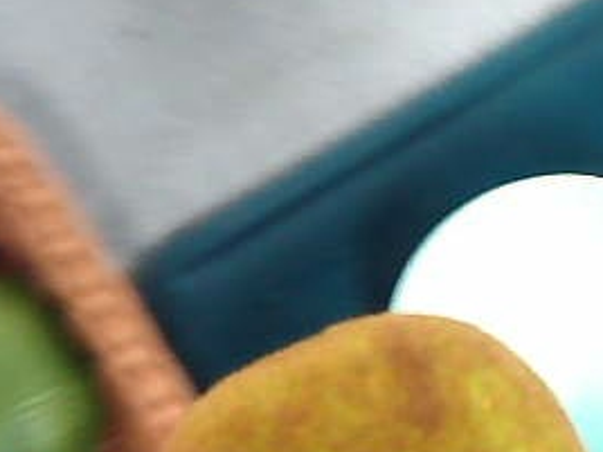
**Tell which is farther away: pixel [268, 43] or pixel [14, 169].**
Pixel [268, 43] is farther.

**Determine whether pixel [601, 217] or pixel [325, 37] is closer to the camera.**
The closer one is pixel [601, 217].

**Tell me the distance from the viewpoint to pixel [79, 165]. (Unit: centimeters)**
About 39.7 centimetres from the camera.

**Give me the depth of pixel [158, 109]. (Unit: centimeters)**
40.1 centimetres or so.

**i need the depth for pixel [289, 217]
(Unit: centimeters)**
The camera is 38.8 centimetres from pixel [289, 217].

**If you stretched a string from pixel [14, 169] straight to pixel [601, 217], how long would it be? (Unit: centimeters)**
Estimated: 19.1 centimetres.

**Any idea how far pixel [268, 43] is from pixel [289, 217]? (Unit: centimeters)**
Roughly 7.0 centimetres.

